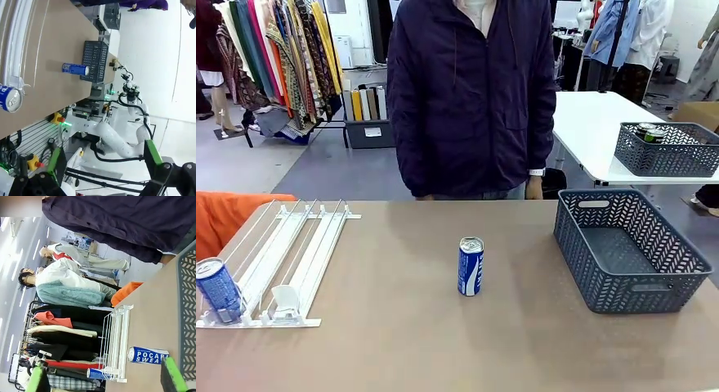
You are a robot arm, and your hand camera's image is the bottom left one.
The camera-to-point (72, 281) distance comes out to 1.854 m.
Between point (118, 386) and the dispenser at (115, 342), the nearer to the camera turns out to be point (118, 386).
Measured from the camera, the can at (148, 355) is 0.677 m away.
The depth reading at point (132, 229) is 0.701 m.
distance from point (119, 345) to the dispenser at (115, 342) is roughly 0.047 m
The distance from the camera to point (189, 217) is 0.650 m.
